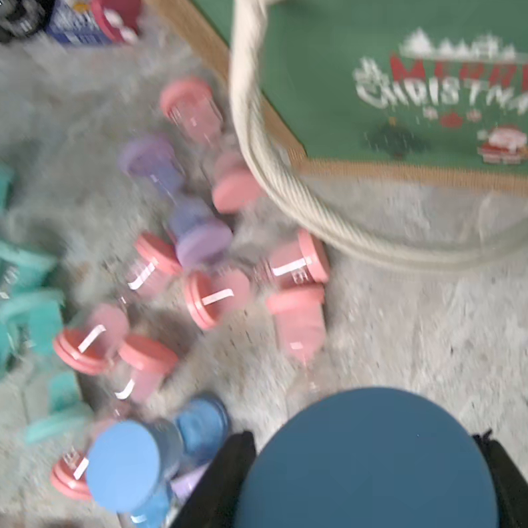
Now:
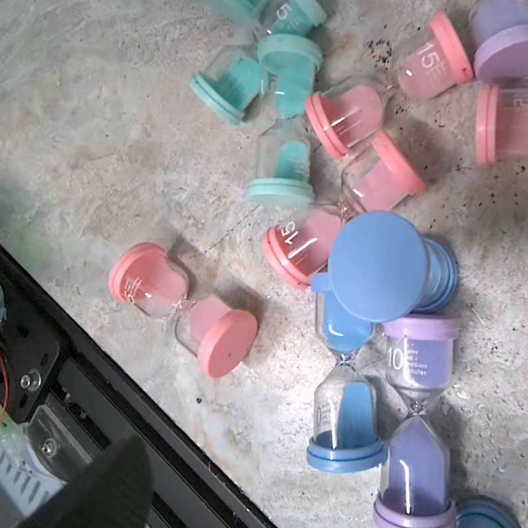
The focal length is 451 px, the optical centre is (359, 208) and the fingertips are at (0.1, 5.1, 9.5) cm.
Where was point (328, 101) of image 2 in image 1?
[74, 333]
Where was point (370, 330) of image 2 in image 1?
[167, 500]
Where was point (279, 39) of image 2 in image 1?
[14, 301]
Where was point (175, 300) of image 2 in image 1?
out of view
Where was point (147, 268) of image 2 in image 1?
out of view
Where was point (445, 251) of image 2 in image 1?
[210, 402]
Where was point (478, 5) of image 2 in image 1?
[169, 216]
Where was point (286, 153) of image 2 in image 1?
[54, 388]
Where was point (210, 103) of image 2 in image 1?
out of view
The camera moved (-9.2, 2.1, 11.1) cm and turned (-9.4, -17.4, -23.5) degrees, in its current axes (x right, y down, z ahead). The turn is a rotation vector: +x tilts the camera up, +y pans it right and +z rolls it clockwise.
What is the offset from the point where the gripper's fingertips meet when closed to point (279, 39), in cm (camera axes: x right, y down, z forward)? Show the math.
Match in image 1: (14, 301)
Lens distortion: small, but non-square pixels can throw off triangulation
Estimated depth ≈ 29.7 cm
Right of the camera ≈ -5.3 cm
Down from the camera ≈ -10.4 cm
From the fingertips = (right, down, depth) - fingertips = (-5.3, -10.4, 29.7) - (0.1, 5.1, 9.5) = (-5.4, -15.5, 20.2) cm
Is that point where the fingertips would close? no
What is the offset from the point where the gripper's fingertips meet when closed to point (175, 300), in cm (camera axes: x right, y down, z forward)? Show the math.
Match in image 1: out of view, so can't triangulate
Estimated depth ≈ 31.1 cm
Right of the camera ≈ -12.7 cm
Down from the camera ≈ 5.9 cm
From the fingertips = (right, down, depth) - fingertips = (-12.7, 5.9, 31.1) - (0.1, 5.1, 9.5) = (-12.8, 0.8, 21.6) cm
Is that point where the fingertips would close? no
